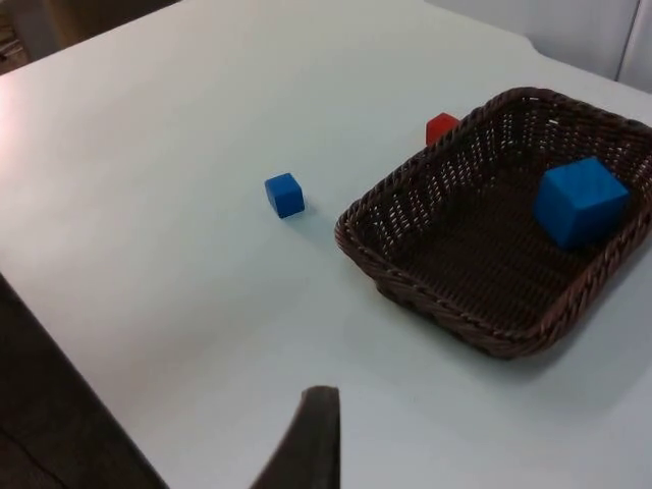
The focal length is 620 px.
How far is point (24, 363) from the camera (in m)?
1.457
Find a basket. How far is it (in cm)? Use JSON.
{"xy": [446, 236], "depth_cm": 55.4}
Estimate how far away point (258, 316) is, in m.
0.520
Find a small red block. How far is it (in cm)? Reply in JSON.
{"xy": [433, 126], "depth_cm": 65.4}
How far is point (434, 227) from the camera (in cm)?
56.0
